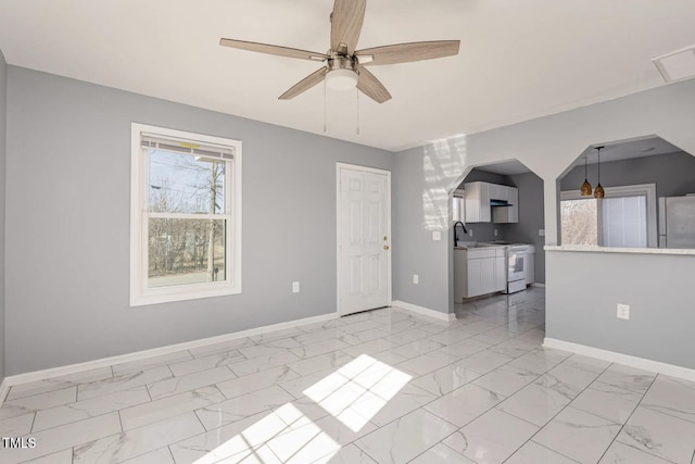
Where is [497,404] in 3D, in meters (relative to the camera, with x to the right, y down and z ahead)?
(1.03, 1.18, 2.20)

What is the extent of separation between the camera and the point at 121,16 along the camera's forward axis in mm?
1922

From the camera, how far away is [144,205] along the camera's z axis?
303 cm

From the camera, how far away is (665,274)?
2705 mm

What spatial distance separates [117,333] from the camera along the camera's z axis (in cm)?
284

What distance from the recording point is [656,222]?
5.25 m

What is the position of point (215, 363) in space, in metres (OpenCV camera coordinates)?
(-1.18, 1.18, 2.88)

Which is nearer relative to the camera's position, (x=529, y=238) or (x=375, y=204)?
(x=375, y=204)

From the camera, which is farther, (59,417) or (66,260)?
(66,260)

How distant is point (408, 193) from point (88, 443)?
4244mm

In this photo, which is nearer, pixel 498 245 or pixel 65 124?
pixel 65 124

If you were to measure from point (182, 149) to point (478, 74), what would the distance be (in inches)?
111

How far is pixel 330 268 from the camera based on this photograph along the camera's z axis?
4.30m

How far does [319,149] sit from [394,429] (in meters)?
3.27

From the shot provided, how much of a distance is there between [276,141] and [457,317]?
3314 millimetres

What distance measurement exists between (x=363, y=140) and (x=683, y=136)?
3170mm

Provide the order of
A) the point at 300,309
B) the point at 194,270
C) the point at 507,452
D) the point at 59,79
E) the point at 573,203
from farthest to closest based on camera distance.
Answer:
1. the point at 573,203
2. the point at 300,309
3. the point at 194,270
4. the point at 59,79
5. the point at 507,452

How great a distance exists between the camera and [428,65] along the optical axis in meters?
2.46

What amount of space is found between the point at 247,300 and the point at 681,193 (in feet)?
21.7

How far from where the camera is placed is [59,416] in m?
2.06

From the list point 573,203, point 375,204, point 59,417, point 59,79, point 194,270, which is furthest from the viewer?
point 573,203

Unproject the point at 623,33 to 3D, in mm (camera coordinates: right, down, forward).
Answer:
(1756, -1263, 2045)

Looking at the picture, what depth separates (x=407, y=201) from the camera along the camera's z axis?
16.0 ft
